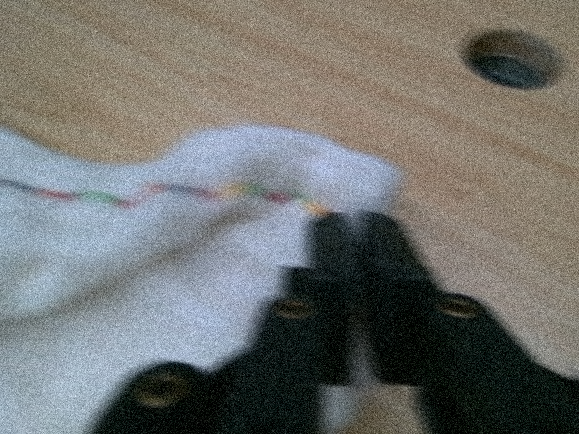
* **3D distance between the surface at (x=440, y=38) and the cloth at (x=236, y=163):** 153 mm
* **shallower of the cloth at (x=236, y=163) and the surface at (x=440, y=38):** The cloth at (x=236, y=163)
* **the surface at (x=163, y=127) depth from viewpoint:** 194 mm
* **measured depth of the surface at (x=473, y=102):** 186 mm
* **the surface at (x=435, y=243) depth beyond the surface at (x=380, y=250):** 66 mm
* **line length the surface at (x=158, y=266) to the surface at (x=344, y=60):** 147 mm
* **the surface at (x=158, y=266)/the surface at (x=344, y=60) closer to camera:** The surface at (x=158, y=266)
